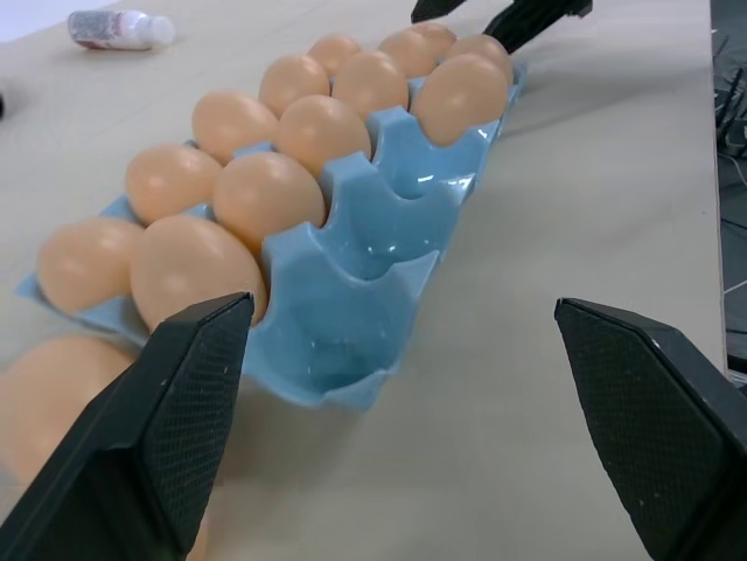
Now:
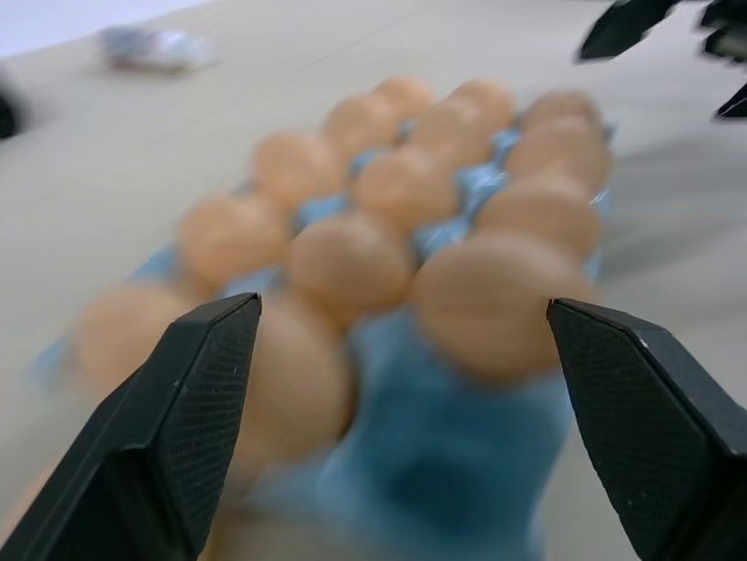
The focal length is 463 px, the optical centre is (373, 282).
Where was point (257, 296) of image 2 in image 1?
on the gripper
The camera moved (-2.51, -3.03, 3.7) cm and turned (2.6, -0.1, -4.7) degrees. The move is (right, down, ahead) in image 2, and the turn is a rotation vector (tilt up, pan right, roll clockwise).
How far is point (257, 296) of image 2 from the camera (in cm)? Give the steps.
Match in image 1: it moves with the camera, so can't triangulate
Depth by eye ~ 10.1 cm
